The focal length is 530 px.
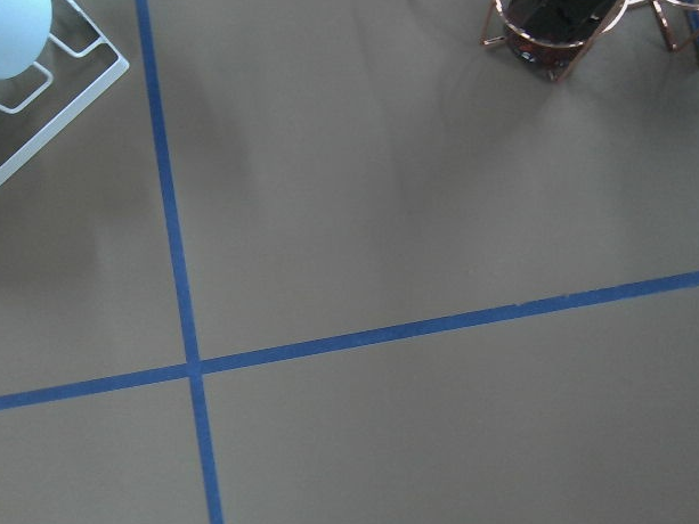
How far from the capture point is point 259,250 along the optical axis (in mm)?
388

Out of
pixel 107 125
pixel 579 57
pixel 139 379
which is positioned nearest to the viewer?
pixel 579 57

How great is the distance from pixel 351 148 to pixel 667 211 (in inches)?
8.88

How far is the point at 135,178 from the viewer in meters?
0.402

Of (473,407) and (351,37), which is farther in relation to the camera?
(351,37)

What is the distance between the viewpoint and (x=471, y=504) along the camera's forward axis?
14.03 inches

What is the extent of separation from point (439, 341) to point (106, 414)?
245 millimetres

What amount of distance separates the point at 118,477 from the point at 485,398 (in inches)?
10.47

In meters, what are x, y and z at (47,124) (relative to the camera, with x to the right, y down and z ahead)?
(-0.229, -0.104, 0.401)

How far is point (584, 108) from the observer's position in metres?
0.380

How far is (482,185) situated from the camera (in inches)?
14.96

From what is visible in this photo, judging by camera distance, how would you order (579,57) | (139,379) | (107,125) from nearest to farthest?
(579,57)
(139,379)
(107,125)

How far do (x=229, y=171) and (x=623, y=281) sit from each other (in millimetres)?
291

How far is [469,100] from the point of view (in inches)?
15.28

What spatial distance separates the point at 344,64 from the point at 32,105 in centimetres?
24.6

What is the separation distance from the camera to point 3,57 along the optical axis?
0.314 m

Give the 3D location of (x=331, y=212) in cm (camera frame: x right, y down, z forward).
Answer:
(-1.3, -3.6, 38.7)

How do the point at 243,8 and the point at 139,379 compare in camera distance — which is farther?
the point at 243,8

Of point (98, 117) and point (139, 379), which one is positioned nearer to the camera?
point (139, 379)

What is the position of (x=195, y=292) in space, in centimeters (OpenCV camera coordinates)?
(-11.3, 2.2, 38.8)

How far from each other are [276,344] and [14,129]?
0.267 meters

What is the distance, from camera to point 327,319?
0.378 metres

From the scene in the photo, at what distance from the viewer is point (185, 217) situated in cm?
39.5
